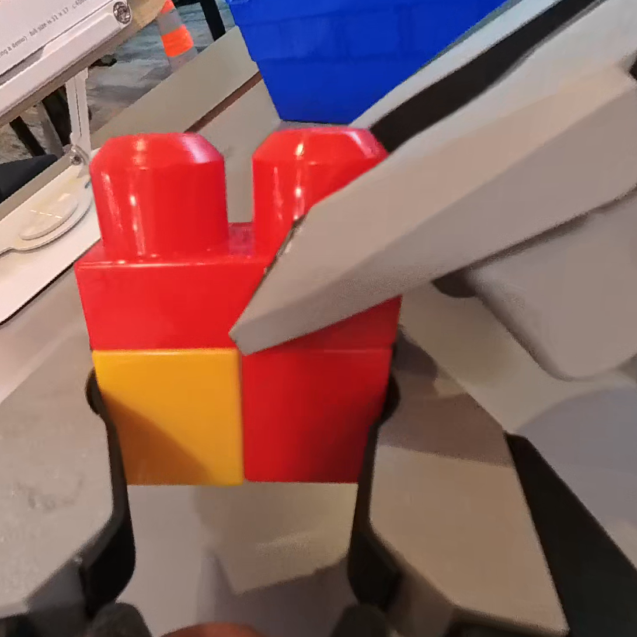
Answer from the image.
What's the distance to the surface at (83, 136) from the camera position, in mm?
Approximately 415 mm.

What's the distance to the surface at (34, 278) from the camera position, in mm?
Approximately 349 mm.

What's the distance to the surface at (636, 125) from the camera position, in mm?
Approximately 68 mm.

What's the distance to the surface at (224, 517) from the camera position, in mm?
Approximately 185 mm.

